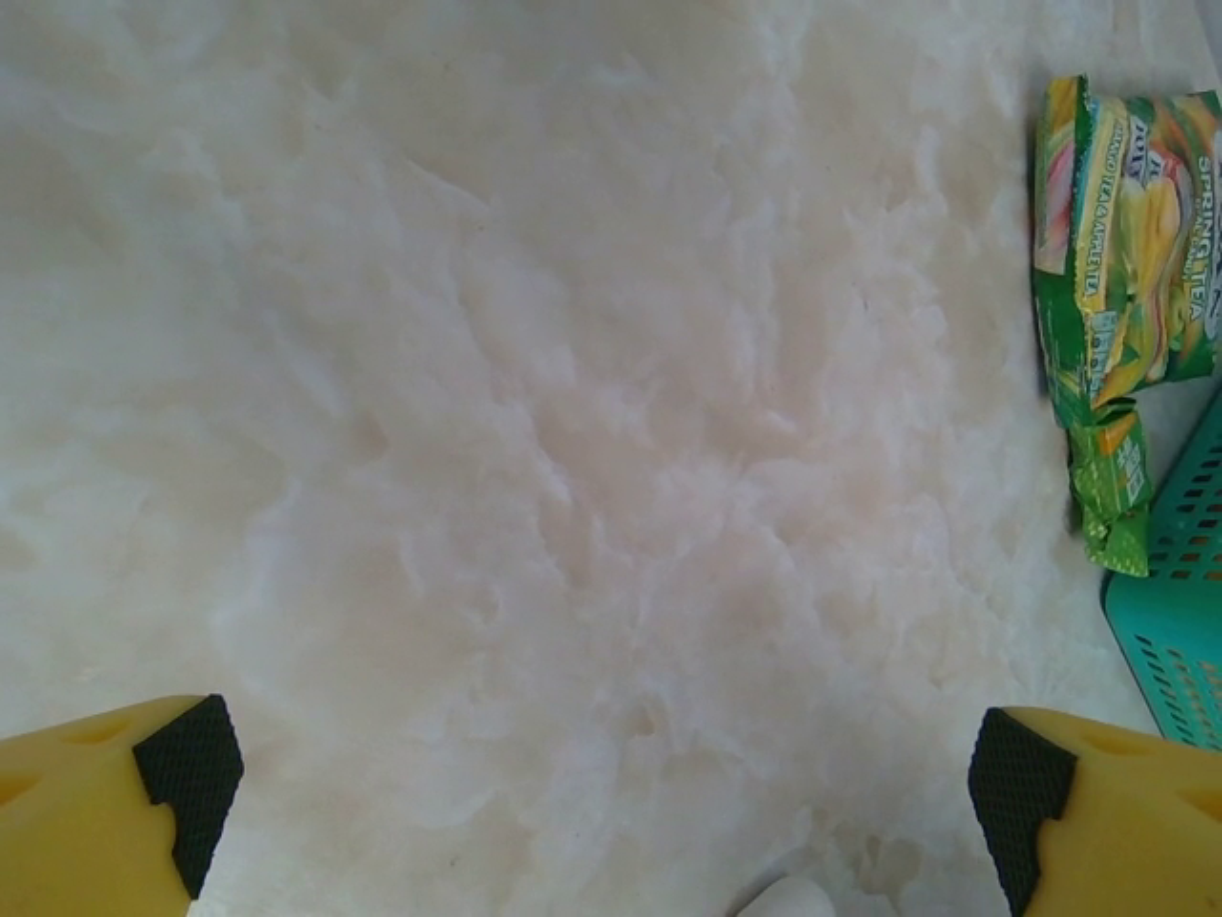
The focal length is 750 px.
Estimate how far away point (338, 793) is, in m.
0.189
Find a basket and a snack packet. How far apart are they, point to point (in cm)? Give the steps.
Basket: pixel (1177, 612), depth ≈ 32.9 cm
Snack packet: pixel (1127, 287), depth ≈ 30.7 cm
Offset across the image ≈ 14.4 cm
Depth offset = 32.9 − 30.7 = 2.2 cm
Distance = √(offset across the image² + depth offset²) = √(14.4² + 2.2²) = 14.6 cm
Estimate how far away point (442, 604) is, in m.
0.199
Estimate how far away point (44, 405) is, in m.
0.154
